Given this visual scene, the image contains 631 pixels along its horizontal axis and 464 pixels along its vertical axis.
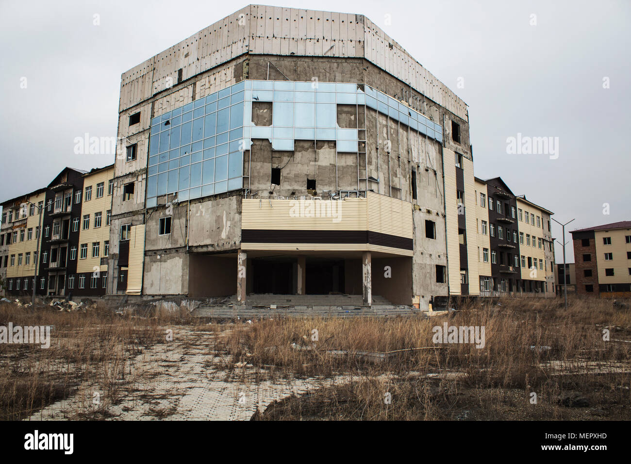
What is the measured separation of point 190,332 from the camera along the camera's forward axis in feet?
55.4

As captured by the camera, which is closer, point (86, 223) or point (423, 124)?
point (423, 124)

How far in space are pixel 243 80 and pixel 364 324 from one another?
75.6 ft

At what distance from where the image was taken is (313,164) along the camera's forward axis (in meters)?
30.6

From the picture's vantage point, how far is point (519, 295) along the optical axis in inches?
1797

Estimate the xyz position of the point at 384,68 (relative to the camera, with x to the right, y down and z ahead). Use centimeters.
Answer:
(534, -1273, 3359)

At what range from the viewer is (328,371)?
859 centimetres

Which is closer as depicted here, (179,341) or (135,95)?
(179,341)

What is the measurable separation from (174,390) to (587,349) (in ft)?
33.7

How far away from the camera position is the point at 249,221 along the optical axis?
29.1 m

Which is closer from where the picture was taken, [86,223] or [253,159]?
[253,159]

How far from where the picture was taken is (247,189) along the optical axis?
2972 centimetres

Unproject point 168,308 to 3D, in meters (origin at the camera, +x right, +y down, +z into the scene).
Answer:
(-9.97, 5.19, 29.36)

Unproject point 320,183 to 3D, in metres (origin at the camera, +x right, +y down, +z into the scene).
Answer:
(0.36, -3.43, 30.44)

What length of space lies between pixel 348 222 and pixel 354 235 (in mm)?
991

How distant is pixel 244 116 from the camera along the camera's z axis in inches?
1198

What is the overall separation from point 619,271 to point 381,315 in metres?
57.9

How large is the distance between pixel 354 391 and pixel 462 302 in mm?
31636

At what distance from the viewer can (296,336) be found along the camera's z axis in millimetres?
12664

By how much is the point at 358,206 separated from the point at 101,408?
81.4 feet

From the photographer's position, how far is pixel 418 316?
2856cm

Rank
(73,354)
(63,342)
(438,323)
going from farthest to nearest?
(438,323), (63,342), (73,354)
